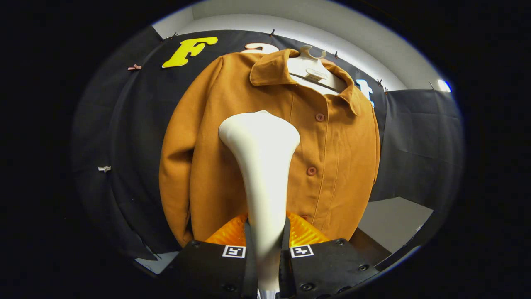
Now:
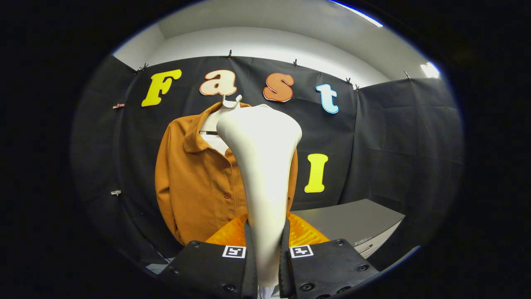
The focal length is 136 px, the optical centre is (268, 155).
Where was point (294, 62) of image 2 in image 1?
[335, 54]
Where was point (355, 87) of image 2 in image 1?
[385, 89]
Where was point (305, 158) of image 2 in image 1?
hidden
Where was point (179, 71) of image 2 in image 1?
[215, 38]
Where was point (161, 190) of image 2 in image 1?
[177, 155]
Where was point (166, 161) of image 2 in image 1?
[203, 101]
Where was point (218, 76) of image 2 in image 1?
[260, 48]
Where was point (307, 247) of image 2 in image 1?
on the gripper
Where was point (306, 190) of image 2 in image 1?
hidden
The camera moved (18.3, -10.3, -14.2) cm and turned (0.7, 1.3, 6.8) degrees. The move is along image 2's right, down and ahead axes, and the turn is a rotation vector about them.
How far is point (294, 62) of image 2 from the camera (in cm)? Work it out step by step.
In image 1: (335, 54)
Lens distortion: too large to triangulate
Depth ≈ 82.5 cm
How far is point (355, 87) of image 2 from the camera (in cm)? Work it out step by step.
In image 1: (385, 89)
Lens distortion: too large to triangulate
Depth ≈ 98.4 cm
